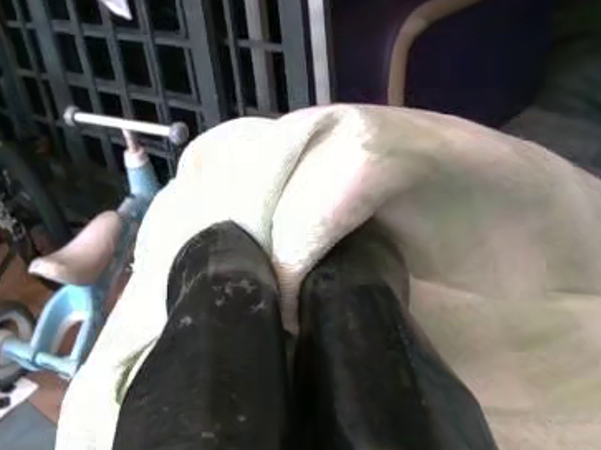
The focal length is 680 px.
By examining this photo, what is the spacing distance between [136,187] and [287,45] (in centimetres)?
42.2

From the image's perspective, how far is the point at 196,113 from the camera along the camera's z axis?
1.344 meters

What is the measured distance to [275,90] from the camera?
126.8 cm

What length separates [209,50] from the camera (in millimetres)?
1244

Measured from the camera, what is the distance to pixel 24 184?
4.422 ft

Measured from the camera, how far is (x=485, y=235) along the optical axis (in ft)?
0.373

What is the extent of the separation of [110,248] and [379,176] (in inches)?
47.93

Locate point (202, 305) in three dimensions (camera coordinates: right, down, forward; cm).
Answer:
(-1.0, 0.9, 7.0)

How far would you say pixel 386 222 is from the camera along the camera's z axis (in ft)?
0.321

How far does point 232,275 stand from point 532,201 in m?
0.065

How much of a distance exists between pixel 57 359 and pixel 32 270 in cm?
17.2

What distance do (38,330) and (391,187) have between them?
4.078 ft

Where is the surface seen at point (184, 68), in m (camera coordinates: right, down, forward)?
(-0.237, -0.317, 1.342)

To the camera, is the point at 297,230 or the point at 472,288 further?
the point at 472,288

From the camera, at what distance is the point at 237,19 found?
4.065 ft

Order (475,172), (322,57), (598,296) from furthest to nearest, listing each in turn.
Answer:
(322,57), (598,296), (475,172)

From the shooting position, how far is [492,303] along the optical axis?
11.3 cm

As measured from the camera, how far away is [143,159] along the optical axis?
133.2cm

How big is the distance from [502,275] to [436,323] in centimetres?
2.0

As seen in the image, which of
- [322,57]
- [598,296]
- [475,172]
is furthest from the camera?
[322,57]

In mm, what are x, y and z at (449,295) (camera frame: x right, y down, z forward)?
(23, 11, 108)

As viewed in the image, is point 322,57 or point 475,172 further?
point 322,57
